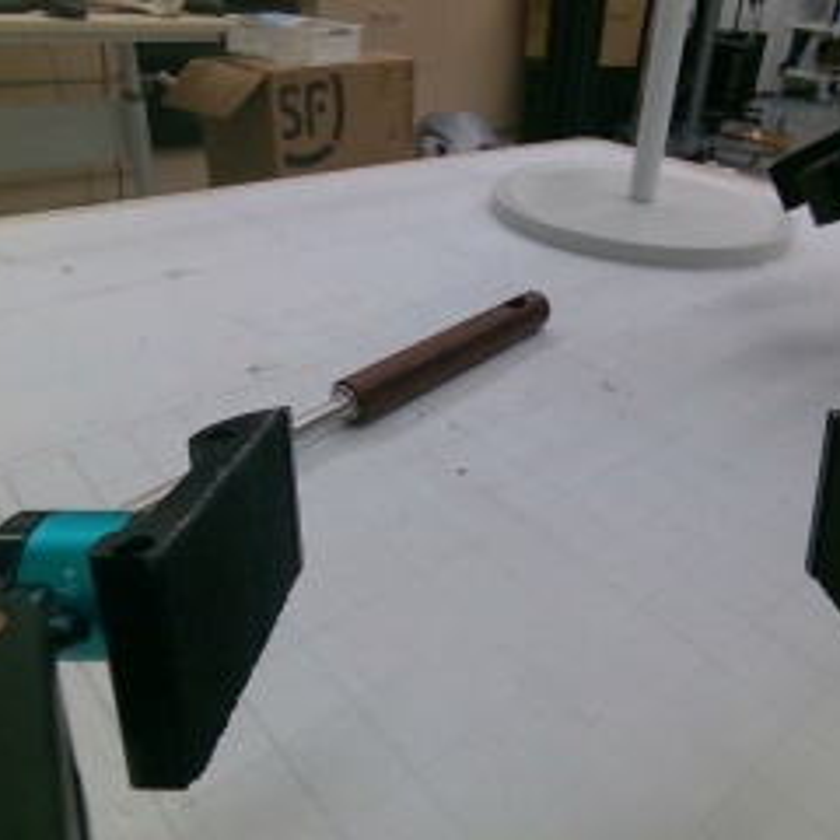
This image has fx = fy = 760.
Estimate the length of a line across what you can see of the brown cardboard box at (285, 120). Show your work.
Actual size ≈ 56.0 cm
Endpoints: (201, 120), (414, 120)
Size in pixels = 414 - 201 = 213 px
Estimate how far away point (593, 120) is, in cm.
153.1
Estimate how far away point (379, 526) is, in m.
0.234
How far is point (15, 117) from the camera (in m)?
1.725
